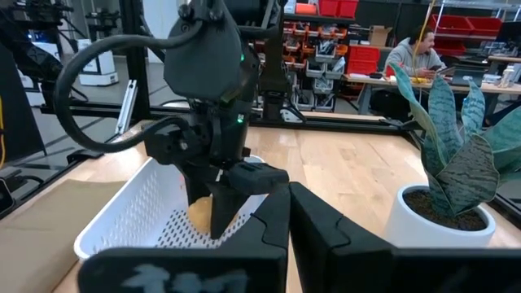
Q1. If a perception system reported the potted plant located at (470, 159)'s side relative to the gripper in the camera view without error, which side would it report, left or right?
A1. Right.

Q2. If a crop mistakenly cut the potted plant located at (470, 159) out of the photo, which half was removed, right or left?
A2. Right.

